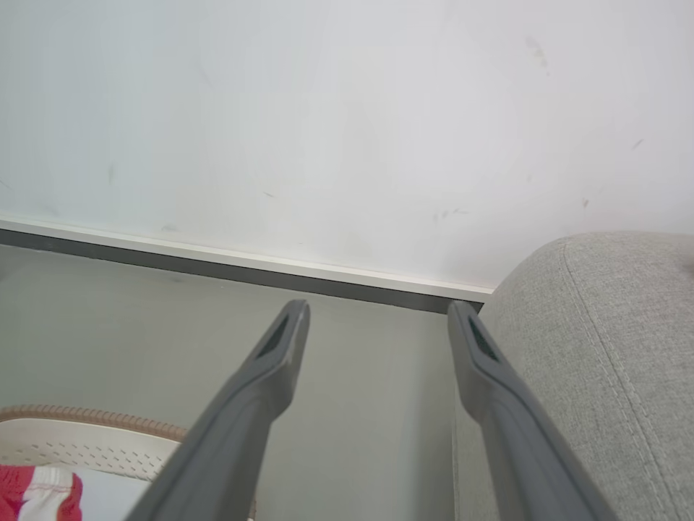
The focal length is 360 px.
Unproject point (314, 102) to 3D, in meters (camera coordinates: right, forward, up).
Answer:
(-0.042, 0.496, 0.212)

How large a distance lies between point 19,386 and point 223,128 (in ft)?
1.570

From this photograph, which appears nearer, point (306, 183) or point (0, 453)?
point (0, 453)

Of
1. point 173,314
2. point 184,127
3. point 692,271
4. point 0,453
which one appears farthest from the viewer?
point 173,314

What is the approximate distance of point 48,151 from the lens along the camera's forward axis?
0.644 metres

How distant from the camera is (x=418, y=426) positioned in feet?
1.558

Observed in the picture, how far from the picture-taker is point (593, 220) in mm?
491

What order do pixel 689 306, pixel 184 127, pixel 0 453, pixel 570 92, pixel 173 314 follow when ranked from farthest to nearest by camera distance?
1. pixel 173 314
2. pixel 184 127
3. pixel 570 92
4. pixel 0 453
5. pixel 689 306

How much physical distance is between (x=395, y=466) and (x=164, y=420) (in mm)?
318

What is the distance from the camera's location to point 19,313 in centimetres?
64.1

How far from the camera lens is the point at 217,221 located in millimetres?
649

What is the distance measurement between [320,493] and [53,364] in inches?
18.05

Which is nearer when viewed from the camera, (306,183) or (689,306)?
(689,306)

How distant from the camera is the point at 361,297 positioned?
0.669 meters

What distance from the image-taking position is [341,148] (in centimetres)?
52.2

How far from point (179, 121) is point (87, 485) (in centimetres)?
48.0

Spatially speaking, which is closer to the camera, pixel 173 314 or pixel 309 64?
pixel 309 64

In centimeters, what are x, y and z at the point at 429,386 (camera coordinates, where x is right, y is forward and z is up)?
(12.8, 52.7, -19.6)

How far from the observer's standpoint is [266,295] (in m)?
0.691

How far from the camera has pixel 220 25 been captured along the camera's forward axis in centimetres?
47.1

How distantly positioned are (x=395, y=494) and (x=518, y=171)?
17.95 inches

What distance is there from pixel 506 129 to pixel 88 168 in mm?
673

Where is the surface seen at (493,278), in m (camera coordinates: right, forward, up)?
(0.252, 0.587, -0.029)
